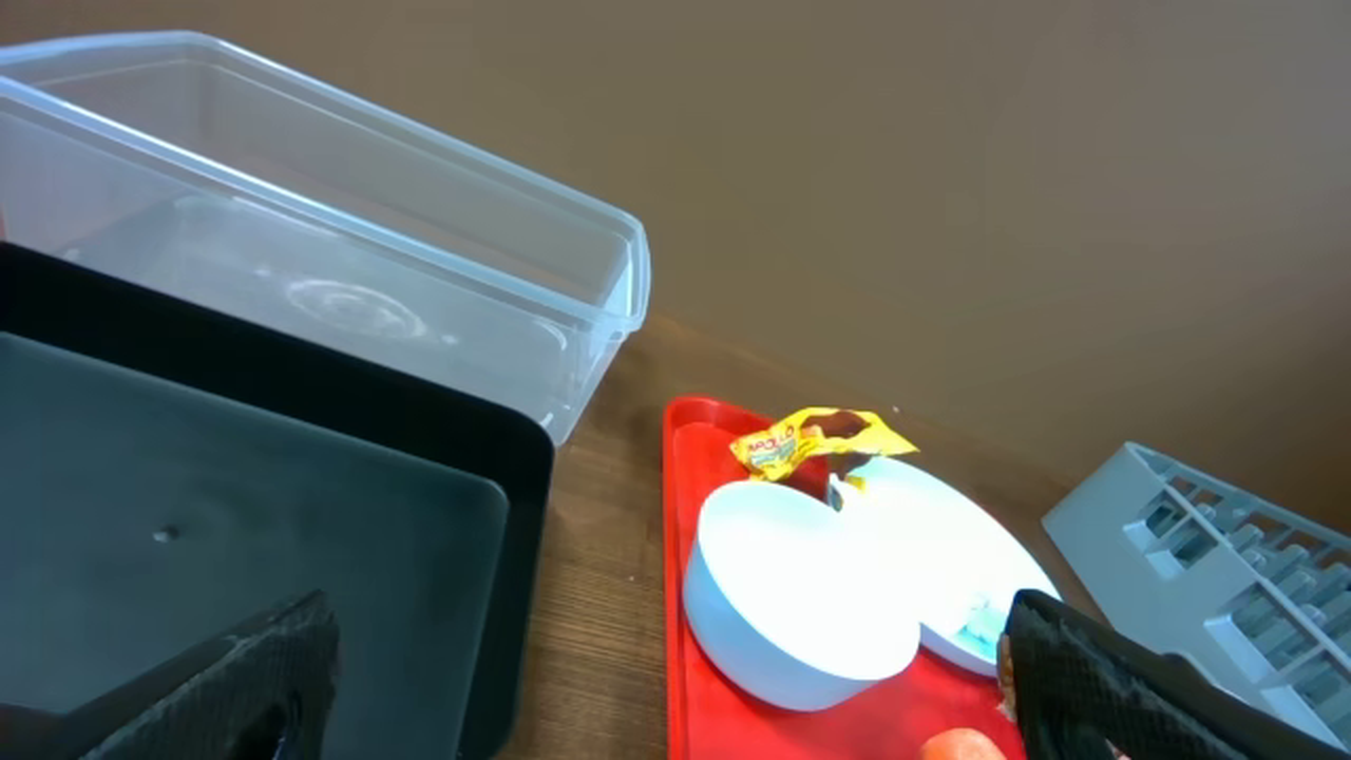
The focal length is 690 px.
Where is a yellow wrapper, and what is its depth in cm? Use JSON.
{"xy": [817, 431], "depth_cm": 43.6}
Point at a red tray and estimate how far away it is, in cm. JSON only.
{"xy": [936, 697], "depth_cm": 36.1}
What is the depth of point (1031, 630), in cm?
8.8
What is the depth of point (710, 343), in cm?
62.4
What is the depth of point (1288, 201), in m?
0.60
